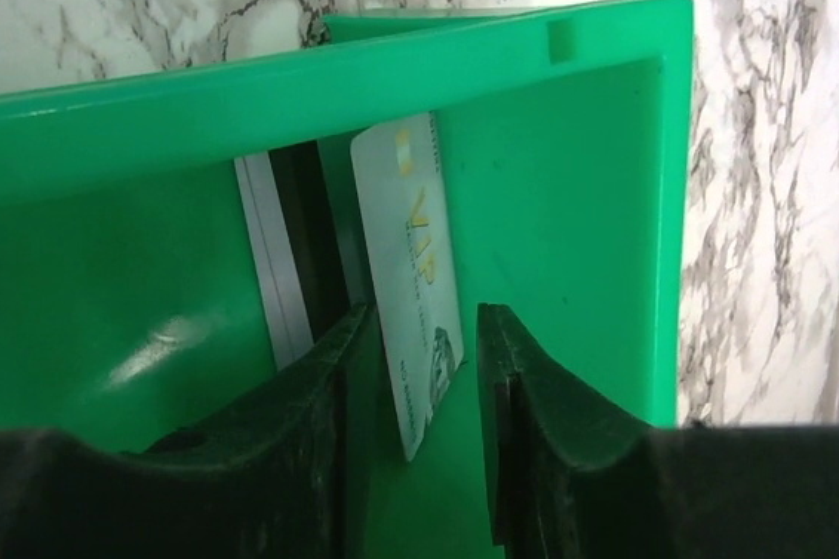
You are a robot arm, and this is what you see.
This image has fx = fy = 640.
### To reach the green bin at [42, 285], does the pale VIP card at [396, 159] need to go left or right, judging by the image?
Left

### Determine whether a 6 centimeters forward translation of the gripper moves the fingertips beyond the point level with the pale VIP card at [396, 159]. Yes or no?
Yes

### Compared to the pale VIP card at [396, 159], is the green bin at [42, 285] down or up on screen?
Down

